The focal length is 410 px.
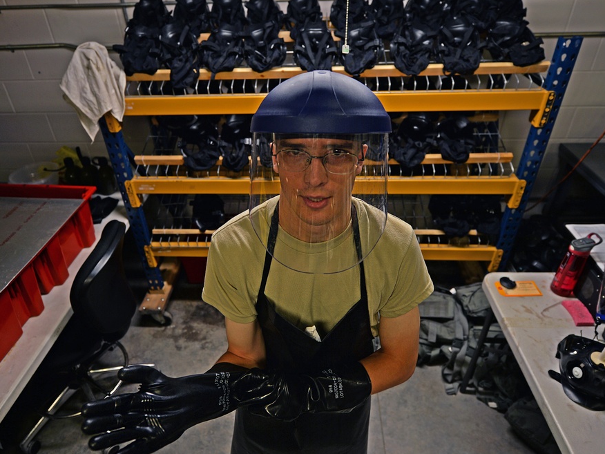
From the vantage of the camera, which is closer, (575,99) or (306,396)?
(306,396)

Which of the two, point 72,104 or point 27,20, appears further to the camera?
point 27,20

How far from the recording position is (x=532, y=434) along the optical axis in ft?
6.94

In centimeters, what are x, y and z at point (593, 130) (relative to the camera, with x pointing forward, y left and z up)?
(297, -215, 71)

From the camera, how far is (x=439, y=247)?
8.74 feet

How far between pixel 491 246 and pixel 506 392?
89cm

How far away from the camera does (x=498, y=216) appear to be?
8.66ft

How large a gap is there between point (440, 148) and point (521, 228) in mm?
1210

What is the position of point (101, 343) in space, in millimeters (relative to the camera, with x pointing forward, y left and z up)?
(2244, 1079, -628)

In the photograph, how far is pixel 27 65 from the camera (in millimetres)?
2832

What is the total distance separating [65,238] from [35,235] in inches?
8.2

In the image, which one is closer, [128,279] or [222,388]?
[222,388]

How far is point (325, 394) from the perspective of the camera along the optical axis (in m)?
1.18

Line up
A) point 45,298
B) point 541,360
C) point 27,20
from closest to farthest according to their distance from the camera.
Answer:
1. point 541,360
2. point 45,298
3. point 27,20

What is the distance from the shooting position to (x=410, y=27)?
2.14m

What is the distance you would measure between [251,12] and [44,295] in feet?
6.11

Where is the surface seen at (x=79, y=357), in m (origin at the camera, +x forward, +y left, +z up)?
(2.09, 1.12, -0.65)

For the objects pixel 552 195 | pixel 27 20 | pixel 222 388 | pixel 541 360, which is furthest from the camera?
pixel 552 195

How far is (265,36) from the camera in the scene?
7.07ft

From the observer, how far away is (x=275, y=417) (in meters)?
1.18

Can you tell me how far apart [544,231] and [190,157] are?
2461 millimetres

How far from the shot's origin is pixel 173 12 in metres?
2.39

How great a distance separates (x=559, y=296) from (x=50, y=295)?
8.08 ft
